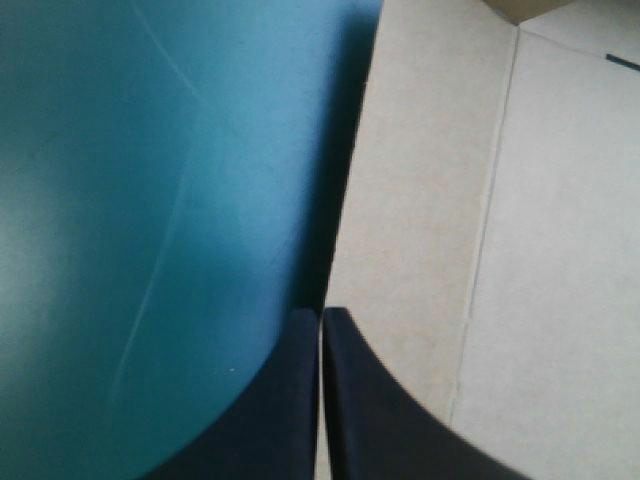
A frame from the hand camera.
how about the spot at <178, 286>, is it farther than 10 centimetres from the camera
Yes
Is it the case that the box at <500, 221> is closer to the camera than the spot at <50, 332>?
No
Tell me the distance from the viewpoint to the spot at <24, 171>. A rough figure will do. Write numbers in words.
Twenty-one centimetres
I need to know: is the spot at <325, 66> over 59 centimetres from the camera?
No
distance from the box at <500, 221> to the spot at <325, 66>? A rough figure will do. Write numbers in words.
Thirteen centimetres
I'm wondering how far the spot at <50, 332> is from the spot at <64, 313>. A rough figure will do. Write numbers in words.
One centimetre
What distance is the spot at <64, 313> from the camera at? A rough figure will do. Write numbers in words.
Twenty-two centimetres
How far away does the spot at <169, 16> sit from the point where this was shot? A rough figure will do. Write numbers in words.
Twenty-three centimetres
